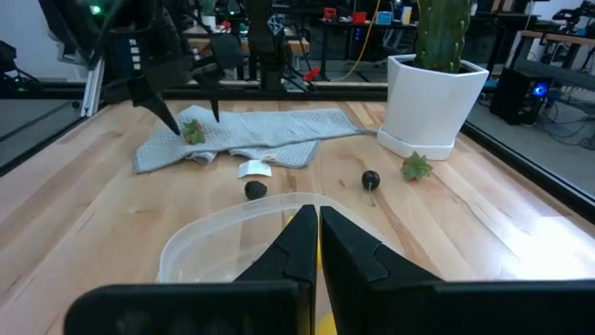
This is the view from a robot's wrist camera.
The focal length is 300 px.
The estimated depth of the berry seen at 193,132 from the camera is 47.5 centimetres.
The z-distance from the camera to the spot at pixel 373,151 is 50.4 centimetres.
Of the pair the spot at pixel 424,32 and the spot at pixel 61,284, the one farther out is the spot at pixel 424,32.
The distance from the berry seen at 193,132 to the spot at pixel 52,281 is 27.0 centimetres.
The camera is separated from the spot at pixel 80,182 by 38.7 centimetres.
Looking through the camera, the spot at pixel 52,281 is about 25.6 centimetres away.
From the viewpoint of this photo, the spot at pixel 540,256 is 30.5 centimetres away.
